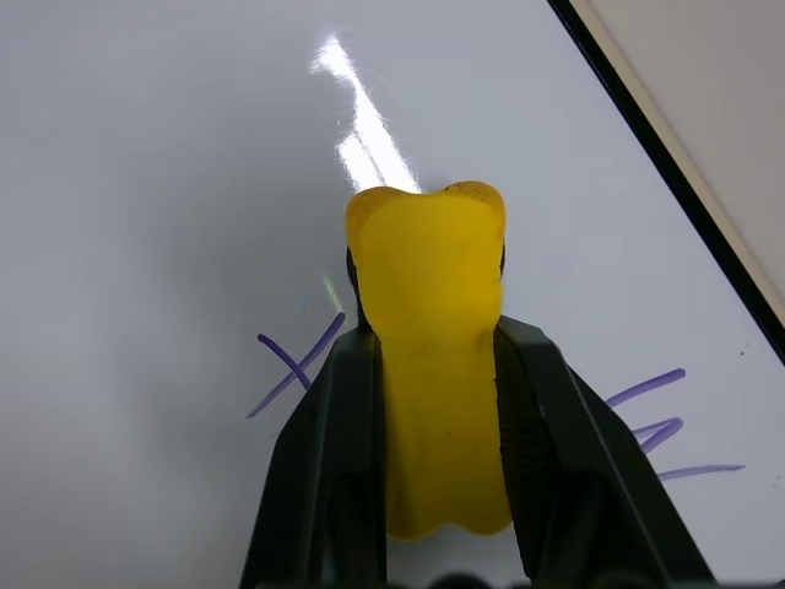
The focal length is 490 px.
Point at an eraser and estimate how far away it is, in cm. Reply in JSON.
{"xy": [432, 319], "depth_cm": 8.9}
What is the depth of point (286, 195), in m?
0.128
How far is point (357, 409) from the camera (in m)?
0.070
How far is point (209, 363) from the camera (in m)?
0.126
